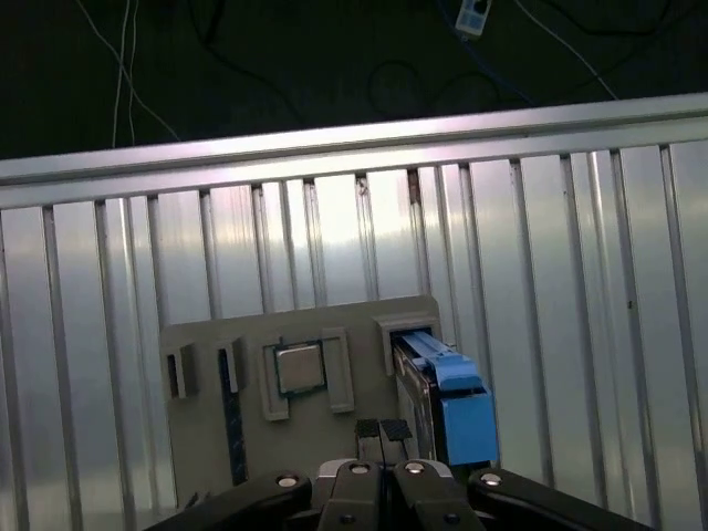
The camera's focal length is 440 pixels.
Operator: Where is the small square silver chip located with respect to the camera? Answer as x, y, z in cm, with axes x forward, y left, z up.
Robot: (31.4, 4.0, -7.1)
